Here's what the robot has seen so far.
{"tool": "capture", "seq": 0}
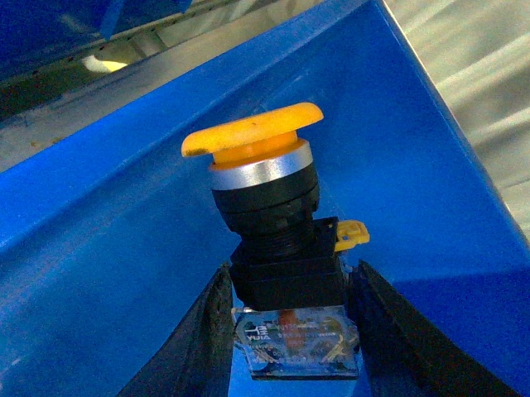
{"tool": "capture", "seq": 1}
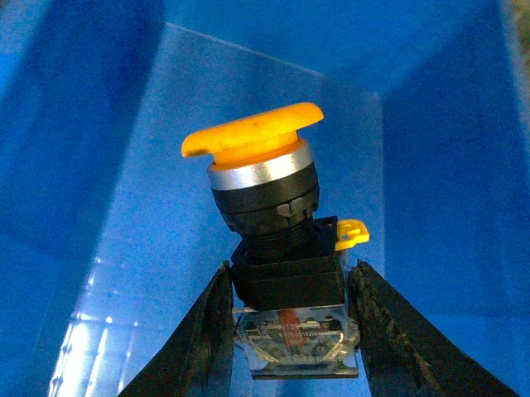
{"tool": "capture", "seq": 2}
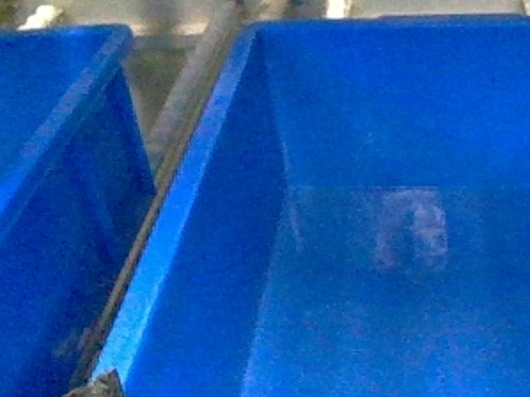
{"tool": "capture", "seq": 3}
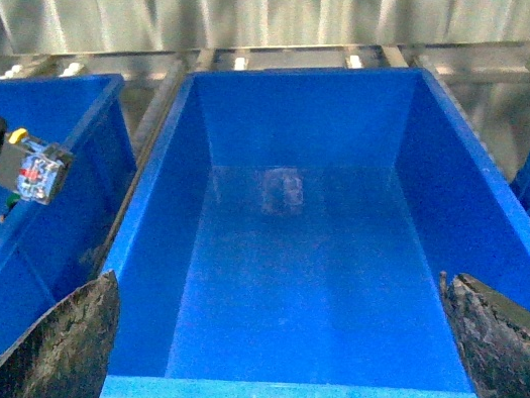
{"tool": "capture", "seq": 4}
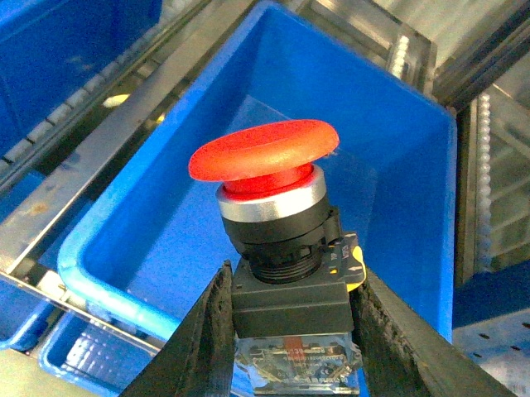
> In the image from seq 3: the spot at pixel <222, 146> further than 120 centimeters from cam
no
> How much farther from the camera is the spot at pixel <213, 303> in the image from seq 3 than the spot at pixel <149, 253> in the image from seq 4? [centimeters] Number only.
10.7
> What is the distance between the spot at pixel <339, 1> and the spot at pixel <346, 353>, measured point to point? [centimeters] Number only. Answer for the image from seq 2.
61.4
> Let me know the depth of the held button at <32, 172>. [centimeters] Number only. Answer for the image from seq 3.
23.1
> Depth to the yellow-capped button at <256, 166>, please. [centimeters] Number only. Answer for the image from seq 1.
7.7
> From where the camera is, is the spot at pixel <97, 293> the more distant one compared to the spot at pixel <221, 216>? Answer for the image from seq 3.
no
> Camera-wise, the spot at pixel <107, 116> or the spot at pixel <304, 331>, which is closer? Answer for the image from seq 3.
spot at pixel <304, 331>
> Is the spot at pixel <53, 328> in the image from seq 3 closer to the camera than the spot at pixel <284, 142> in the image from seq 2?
yes
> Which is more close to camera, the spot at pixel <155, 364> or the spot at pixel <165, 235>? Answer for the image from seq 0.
spot at pixel <155, 364>
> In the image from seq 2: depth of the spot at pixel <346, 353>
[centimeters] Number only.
55.5
